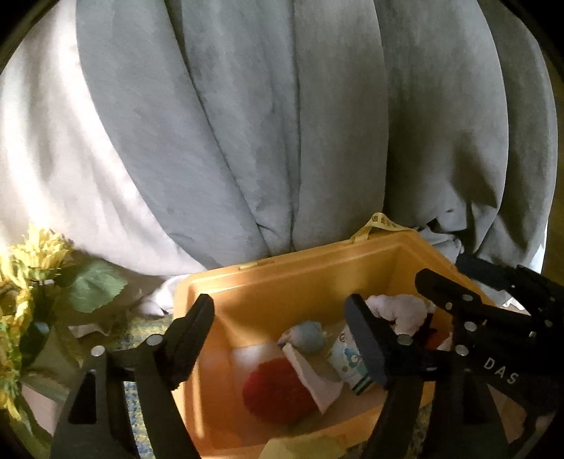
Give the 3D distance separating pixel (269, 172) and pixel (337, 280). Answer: approximately 5.8 in
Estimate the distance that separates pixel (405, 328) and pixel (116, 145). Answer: approximately 13.3 in
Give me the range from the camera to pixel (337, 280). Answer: approximately 9.9 in
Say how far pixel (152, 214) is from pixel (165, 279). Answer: approximately 4.4 in
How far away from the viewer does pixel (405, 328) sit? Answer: approximately 6.2 in
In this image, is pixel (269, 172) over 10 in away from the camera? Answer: no
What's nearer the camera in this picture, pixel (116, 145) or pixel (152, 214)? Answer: pixel (116, 145)
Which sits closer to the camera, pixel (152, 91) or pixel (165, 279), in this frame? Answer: pixel (152, 91)
